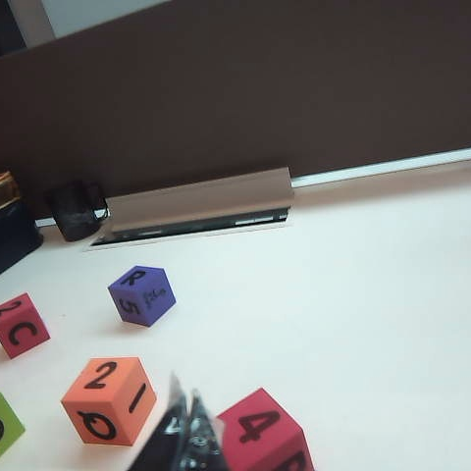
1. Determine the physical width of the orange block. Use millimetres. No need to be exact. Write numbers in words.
Eighty-two millimetres
